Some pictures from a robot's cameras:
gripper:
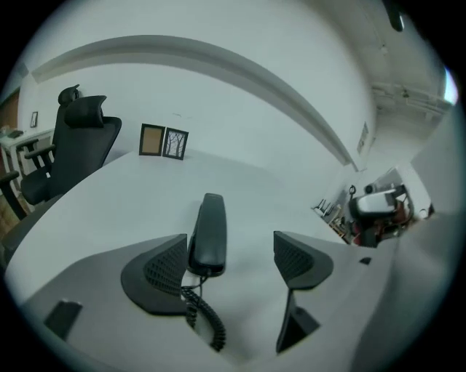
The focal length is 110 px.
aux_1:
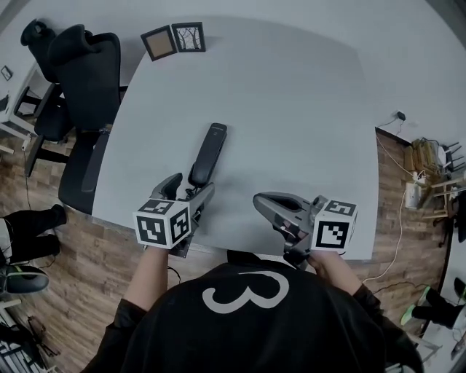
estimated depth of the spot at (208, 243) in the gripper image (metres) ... 0.14
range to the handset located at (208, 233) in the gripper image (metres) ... 0.16
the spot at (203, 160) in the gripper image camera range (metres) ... 0.60
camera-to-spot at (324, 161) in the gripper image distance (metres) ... 1.12
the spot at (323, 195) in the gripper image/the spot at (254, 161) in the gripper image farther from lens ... spot at (323, 195) in the gripper image
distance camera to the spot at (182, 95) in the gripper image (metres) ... 0.55
